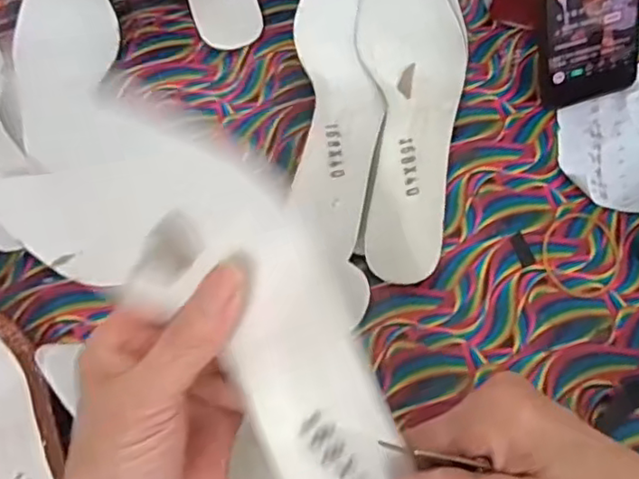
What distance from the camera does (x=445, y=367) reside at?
0.385m

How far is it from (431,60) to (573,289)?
0.623 ft

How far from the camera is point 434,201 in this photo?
396mm

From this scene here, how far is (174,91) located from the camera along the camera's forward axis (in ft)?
1.618

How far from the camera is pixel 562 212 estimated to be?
40.8 centimetres

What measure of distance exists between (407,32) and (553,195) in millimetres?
161

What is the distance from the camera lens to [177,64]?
50.5 centimetres

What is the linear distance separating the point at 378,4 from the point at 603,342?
0.943 feet

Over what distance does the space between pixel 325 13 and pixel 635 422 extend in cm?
34.9

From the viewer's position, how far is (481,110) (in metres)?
0.452

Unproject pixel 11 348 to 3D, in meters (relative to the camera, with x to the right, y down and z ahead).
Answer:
(-0.183, 0.064, 0.405)

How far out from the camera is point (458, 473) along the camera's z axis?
21.9 cm

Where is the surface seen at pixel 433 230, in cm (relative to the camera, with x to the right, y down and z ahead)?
(7.6, -0.6, 39.4)

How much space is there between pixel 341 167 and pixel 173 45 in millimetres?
197

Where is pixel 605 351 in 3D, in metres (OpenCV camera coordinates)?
(0.182, 0.070, 0.372)

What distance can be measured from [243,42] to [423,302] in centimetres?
26.7

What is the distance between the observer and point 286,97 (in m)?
0.483

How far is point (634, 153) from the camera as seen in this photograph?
421mm
